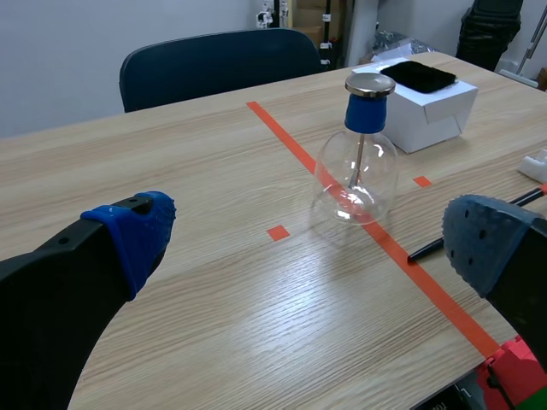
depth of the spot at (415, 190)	0.439 metres
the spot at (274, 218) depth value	0.401 metres
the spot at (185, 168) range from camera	0.474 metres
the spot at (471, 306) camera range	0.313 metres
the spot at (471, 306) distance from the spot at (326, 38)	2.104 metres
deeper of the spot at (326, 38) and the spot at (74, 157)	The spot at (326, 38)
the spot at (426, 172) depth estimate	0.467 metres
